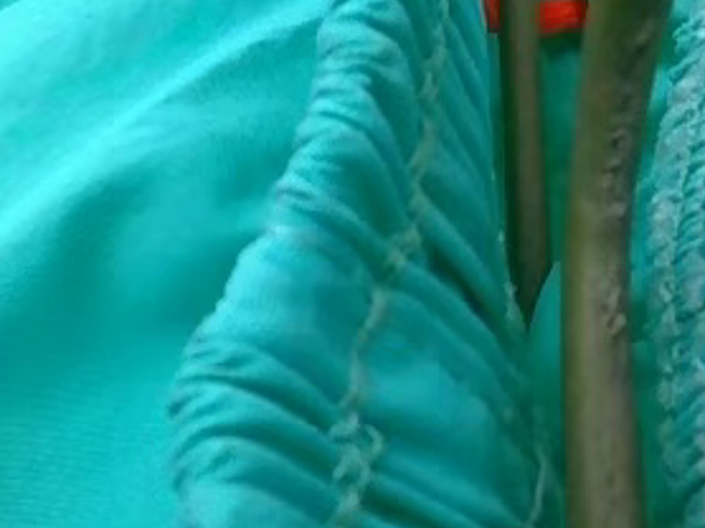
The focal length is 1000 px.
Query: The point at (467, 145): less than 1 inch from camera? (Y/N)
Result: N
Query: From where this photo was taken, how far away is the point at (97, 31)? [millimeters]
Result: 149 millimeters
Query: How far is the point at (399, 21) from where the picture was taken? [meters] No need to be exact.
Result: 0.08 meters
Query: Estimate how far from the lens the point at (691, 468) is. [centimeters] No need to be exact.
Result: 8 centimeters
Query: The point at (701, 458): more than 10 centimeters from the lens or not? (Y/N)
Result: N
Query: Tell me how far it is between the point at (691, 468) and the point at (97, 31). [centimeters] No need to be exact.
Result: 11 centimeters
